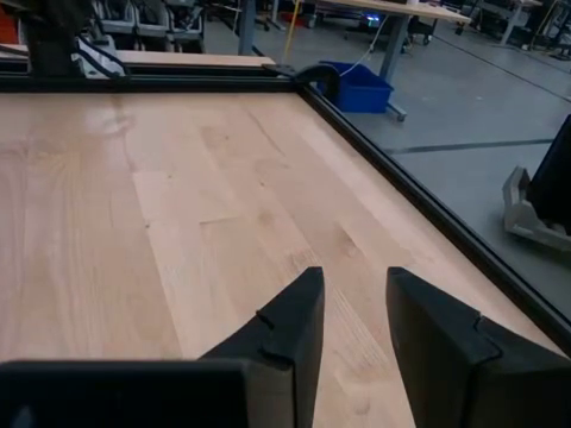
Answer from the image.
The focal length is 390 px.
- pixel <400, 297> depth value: 89mm
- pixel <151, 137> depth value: 491mm
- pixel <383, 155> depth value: 524mm
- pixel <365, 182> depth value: 489mm
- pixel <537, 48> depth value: 5423mm
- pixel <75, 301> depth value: 294mm
